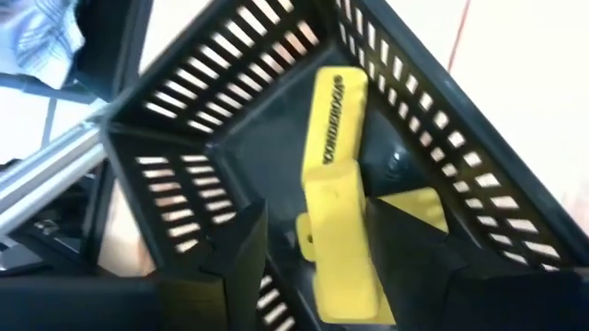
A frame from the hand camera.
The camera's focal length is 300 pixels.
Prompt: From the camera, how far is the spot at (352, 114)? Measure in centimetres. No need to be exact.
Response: 12

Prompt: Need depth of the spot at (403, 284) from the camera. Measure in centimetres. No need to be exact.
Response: 8

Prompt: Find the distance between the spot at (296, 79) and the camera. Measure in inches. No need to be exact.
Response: 6

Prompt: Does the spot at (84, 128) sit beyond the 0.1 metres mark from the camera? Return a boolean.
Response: true

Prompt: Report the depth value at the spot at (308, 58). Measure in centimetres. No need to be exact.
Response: 15

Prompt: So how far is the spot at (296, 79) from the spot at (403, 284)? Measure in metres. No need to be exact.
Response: 0.11

